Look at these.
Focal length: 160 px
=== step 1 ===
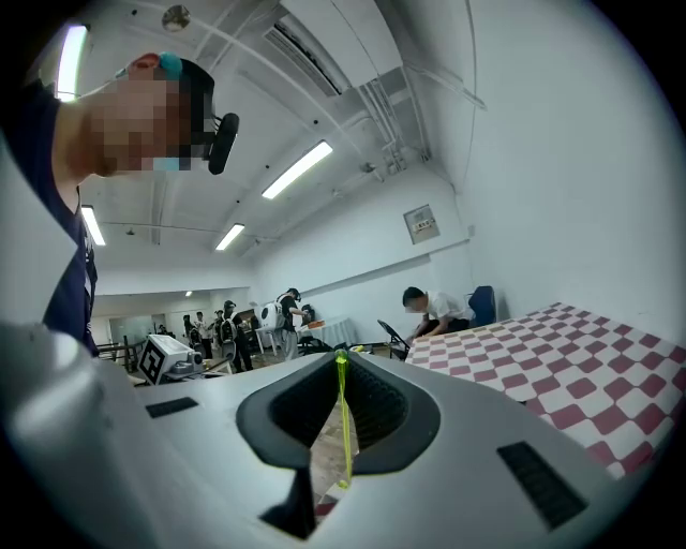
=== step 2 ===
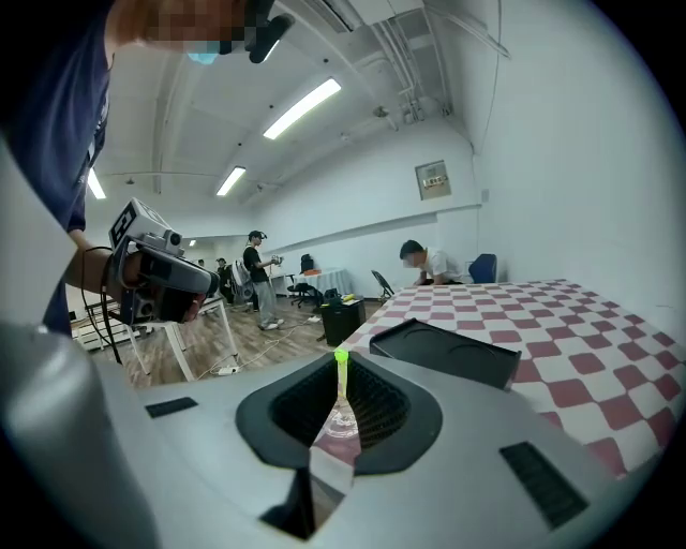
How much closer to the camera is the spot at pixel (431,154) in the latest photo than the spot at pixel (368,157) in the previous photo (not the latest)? 1.1 ft.
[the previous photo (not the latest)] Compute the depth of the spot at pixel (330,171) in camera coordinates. Roughly 8.4 ft.
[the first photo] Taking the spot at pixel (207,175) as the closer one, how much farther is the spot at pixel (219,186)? Roughly 1.0 ft.
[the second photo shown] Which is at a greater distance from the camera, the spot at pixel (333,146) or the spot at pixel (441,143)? The spot at pixel (333,146).
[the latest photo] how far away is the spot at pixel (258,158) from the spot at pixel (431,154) Roughly 10.5 ft.
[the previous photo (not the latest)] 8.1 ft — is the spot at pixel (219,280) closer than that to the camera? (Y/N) N.
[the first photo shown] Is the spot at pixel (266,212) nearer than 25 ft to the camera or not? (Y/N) Y.
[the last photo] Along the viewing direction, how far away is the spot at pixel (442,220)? Roughly 7.1 ft.
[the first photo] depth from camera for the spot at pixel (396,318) Roughly 9.3 ft.
